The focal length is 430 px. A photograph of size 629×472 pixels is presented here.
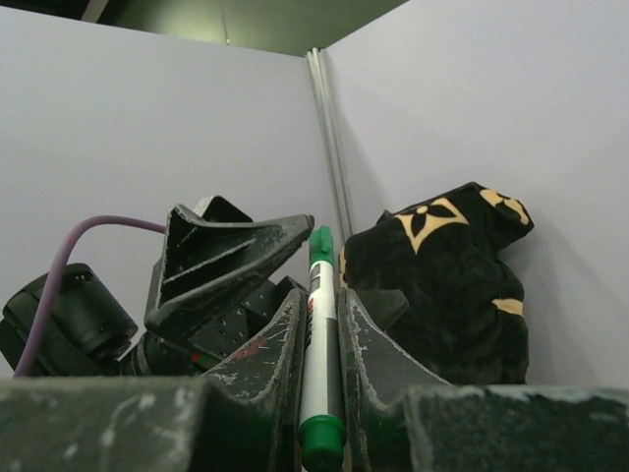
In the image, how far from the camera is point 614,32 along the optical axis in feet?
1.984

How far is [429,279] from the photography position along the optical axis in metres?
0.689

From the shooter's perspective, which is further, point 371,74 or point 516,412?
point 371,74

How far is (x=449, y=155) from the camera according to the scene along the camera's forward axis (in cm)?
83.3

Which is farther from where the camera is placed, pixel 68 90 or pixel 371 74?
pixel 371 74

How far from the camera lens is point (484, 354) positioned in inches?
25.22

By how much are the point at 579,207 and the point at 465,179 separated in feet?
0.693

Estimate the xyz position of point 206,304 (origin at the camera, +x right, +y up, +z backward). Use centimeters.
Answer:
(-4.9, -3.1, -19.8)

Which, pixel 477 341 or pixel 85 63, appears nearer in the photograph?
pixel 477 341

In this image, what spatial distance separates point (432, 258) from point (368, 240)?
146 mm

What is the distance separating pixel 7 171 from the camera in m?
0.623

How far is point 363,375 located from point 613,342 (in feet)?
2.457

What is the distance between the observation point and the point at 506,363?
2.101ft

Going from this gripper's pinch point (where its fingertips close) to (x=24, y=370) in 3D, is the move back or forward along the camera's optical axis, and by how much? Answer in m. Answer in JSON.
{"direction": "forward", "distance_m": 0.121}

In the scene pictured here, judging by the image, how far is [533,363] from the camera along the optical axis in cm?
75.1

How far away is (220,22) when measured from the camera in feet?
8.731

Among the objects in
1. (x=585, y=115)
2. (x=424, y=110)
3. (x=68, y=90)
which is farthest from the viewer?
(x=424, y=110)

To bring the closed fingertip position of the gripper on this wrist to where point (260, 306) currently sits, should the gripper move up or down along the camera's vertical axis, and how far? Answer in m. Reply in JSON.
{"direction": "down", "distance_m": 0.025}

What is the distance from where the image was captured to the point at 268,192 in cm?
90.8

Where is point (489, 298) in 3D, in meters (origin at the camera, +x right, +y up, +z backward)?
(0.288, -0.102, -0.682)

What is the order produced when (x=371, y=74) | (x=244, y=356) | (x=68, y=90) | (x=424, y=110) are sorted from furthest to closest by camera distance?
1. (x=371, y=74)
2. (x=424, y=110)
3. (x=68, y=90)
4. (x=244, y=356)

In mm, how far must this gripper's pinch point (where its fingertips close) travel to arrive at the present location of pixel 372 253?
641

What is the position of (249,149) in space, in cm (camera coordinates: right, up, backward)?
(-13.4, 17.8, -89.0)

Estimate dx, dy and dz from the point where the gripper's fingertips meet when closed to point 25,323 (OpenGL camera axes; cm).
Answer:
(-18.6, -3.3, -12.5)

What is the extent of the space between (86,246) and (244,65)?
0.486 m

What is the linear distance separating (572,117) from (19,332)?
2.479 ft

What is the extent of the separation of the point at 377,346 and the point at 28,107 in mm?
743
